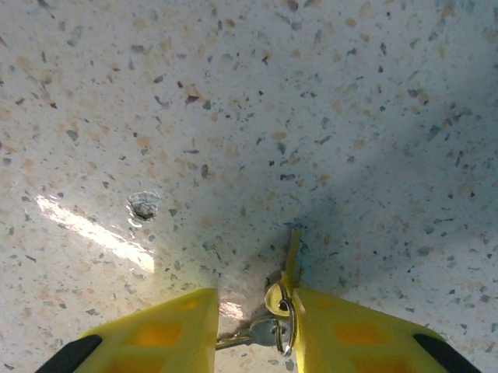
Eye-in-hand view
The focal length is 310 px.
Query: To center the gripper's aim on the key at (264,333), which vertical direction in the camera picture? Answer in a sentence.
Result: In the wrist camera image, pointing straight at the key at (264,333) requires the gripper to move down.
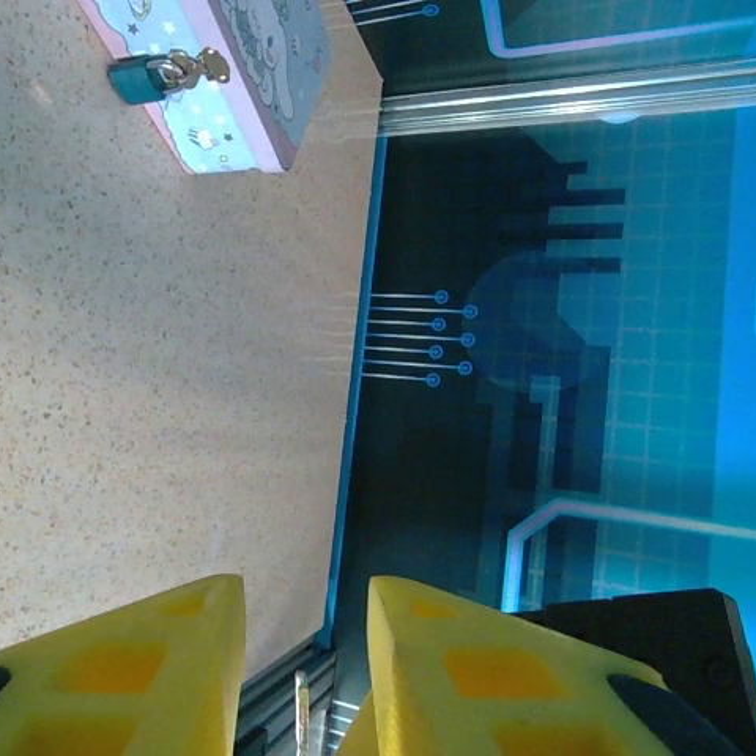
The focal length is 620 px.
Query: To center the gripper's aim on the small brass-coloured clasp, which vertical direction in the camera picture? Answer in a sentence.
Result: In the wrist camera image, pointing straight at the small brass-coloured clasp requires the gripper to move up.
